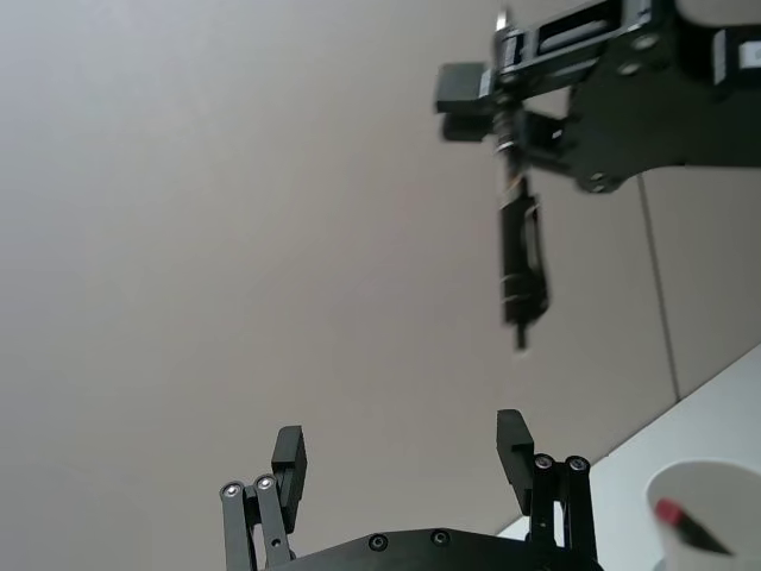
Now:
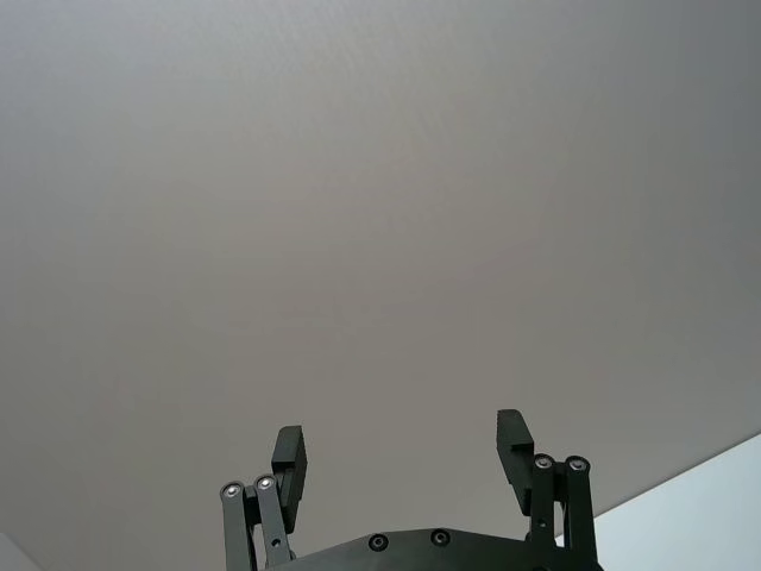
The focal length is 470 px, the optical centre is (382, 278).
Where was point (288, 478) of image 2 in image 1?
on the gripper
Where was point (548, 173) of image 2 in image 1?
[267, 264]
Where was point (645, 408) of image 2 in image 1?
[374, 526]
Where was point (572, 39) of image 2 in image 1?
[297, 129]
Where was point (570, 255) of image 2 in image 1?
[290, 356]
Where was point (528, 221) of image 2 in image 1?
[242, 317]
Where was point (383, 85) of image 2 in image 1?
[58, 138]
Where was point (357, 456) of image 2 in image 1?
out of view
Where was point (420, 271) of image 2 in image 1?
[96, 372]
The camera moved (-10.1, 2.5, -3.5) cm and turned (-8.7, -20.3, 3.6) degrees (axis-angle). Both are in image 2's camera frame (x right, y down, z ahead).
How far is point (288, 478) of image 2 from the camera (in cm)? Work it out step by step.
Same point in image 1: it moves with the camera, so can't triangulate
Estimated depth ≈ 15.8 cm
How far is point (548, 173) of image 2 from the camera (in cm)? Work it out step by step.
Same point in image 1: (267, 264)
Lens distortion: small
Corrected for the turn = (267, 264) rotated by (8.7, 20.3, -3.6) degrees = (433, 194)
Parallax in x = 433 − 548 = -115 px
Pixels from centre = 433 − 382 = 51 px
Depth = (focal length × move right − pixels from centre × move ahead) / parallax = (470 × (-10.1) − 51 × (-3.5)) / (-115) = (-4747 − (-178.5)) / (-115) = -4568.5 / (-115) = 39.7 cm
